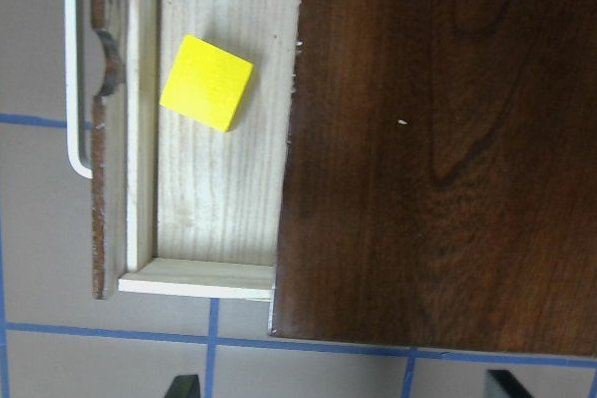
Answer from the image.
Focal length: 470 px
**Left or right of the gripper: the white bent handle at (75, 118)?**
Left.

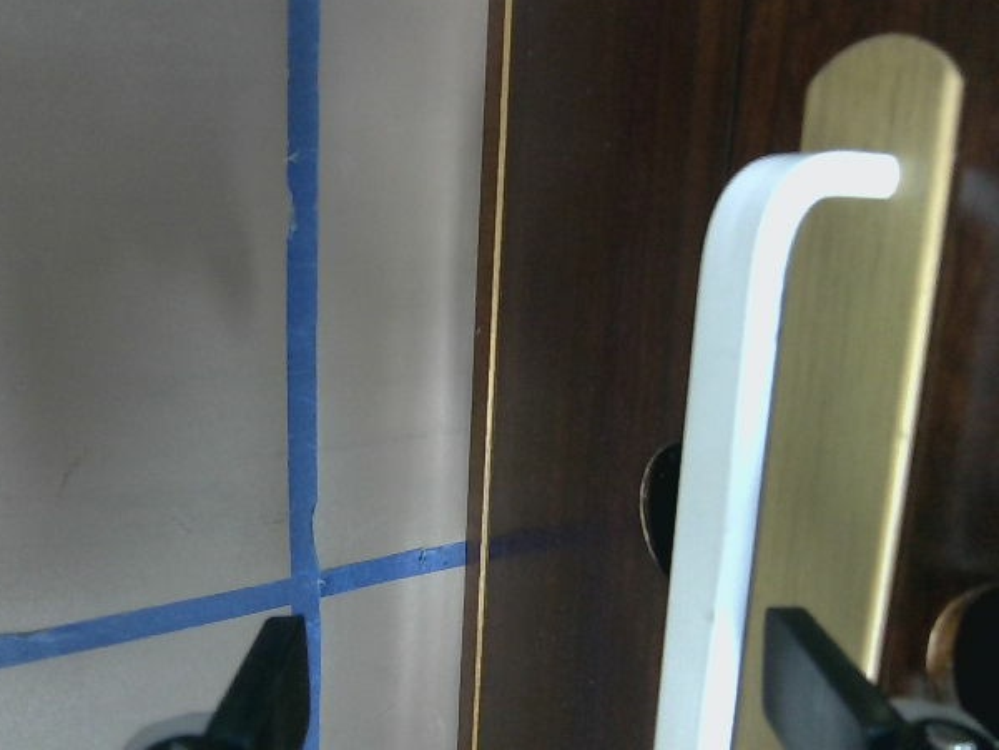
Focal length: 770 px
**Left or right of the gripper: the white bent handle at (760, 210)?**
Right.

